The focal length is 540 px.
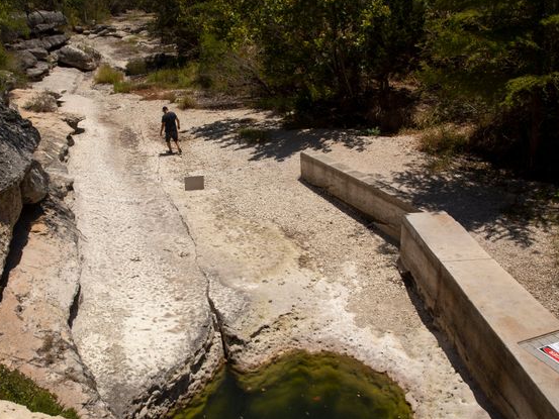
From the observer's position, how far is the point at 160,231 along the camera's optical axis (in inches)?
446

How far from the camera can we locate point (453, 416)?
6697 mm

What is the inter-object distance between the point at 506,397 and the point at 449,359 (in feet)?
4.45

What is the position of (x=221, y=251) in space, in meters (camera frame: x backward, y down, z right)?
(-10.48, 0.83, -1.13)

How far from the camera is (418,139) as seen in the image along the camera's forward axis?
49.4ft

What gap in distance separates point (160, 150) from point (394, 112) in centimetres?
737

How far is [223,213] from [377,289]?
4.26m

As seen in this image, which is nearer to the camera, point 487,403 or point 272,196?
point 487,403

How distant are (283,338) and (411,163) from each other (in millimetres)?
6781

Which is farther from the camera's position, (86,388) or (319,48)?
(319,48)

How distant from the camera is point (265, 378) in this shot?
315 inches

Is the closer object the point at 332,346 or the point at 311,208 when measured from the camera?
the point at 332,346

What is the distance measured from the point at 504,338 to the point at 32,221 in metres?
8.12

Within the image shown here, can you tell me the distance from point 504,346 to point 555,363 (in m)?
0.52

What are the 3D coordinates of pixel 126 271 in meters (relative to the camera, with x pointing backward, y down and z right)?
(-9.86, 1.15, -2.85)

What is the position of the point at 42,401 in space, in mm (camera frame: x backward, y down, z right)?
(-5595, 2064, -2539)

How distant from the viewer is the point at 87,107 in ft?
75.2

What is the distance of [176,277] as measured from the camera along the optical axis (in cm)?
968

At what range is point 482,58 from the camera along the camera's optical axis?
38.0 feet

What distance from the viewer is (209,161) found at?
52.2ft

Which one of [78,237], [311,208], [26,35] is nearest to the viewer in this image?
[78,237]

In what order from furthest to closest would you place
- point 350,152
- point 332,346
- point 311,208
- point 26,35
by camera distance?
point 26,35, point 350,152, point 311,208, point 332,346

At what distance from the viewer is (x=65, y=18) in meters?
41.1
